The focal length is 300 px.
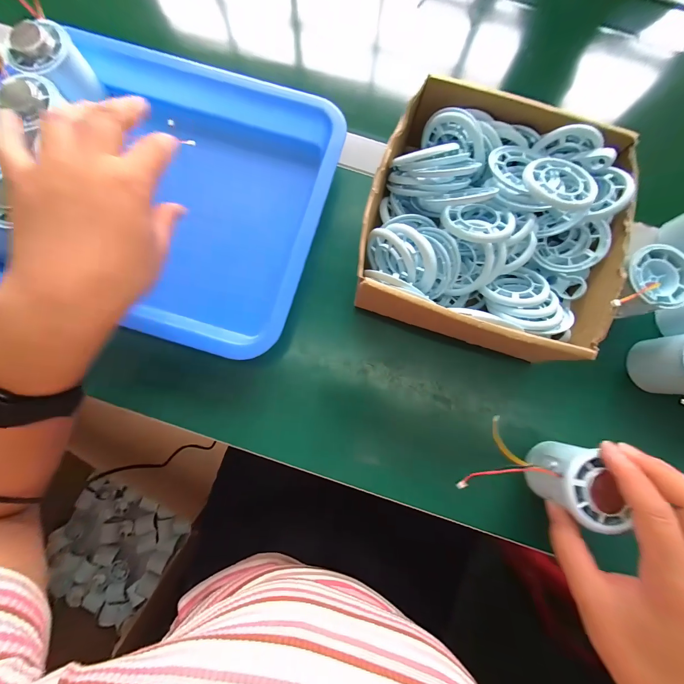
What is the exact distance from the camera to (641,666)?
6.91 inches

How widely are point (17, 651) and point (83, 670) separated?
4.4cm

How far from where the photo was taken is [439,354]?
0.929ft

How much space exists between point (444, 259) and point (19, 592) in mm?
364

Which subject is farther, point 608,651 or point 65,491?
point 65,491

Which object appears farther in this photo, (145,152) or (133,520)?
(133,520)

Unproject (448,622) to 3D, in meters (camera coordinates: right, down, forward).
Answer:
(0.165, 0.436, 0.466)

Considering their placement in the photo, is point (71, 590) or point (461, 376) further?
point (71, 590)

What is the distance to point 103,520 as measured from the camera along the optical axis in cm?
86.4

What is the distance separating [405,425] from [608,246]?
228 millimetres

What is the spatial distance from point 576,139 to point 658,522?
0.949ft

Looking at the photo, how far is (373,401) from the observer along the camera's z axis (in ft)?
0.983

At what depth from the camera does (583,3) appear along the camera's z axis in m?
0.705

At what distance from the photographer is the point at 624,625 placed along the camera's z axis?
7.24 inches

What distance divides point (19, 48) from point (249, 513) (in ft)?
1.886

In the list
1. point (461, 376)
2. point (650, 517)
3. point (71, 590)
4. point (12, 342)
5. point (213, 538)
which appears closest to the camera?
point (12, 342)

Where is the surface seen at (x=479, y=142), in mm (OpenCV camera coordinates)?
(115, -167, 250)

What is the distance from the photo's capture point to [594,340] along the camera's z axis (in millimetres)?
229

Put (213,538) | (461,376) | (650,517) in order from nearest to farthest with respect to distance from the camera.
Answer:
(650,517)
(461,376)
(213,538)

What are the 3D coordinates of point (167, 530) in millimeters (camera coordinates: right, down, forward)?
(-507, 548, 872)

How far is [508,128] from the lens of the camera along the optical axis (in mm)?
255

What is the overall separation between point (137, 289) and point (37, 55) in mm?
260

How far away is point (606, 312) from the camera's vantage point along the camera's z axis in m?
0.231
